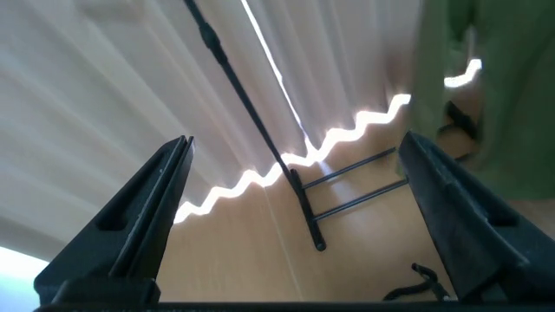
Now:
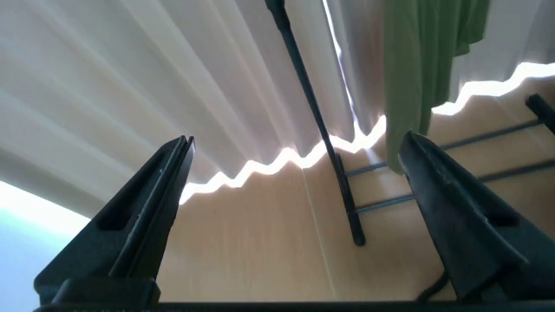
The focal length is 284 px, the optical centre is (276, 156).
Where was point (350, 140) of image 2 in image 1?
[304, 156]
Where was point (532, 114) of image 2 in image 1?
[450, 118]
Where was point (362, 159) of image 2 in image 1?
[317, 172]
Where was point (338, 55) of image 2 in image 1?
[280, 82]
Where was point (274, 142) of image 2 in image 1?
[235, 166]
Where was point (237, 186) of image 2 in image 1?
[204, 213]
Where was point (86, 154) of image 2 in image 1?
[47, 196]
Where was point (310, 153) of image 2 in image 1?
[269, 172]
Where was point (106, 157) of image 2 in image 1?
[68, 196]
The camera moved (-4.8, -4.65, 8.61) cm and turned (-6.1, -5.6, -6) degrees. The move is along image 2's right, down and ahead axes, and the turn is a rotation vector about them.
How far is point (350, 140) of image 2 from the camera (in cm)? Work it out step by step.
Same point in image 1: (304, 156)
Lens distortion: small
Without the rotation = (304, 156) rotated by (6.1, 5.6, 6) degrees = (334, 130)
Parallax in x = 334 - 350 = -16 px
Pixels from centre = 334 - 276 = 58 px
Depth = (focal length * move right - pixels from centre * move ahead) / parallax = (284 * (-4.8) - 58 * 8.61) / (-16) = (-1363.2 - 499.38) / (-16) = -1862.58 / (-16) = 116.4 cm
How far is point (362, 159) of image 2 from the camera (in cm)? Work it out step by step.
Same point in image 1: (317, 172)
Lens distortion: small
Without the rotation = (317, 172) rotated by (6.1, 5.6, 6) degrees = (345, 148)
Parallax in x = 345 - 362 = -17 px
Pixels from centre = 345 - 276 = 69 px
Depth = (focal length * move right - pixels from centre * move ahead) / parallax = (284 * (-4.8) - 69 * 8.61) / (-17) = (-1363.2 - 594.09) / (-17) = -1957.29 / (-17) = 115.1 cm
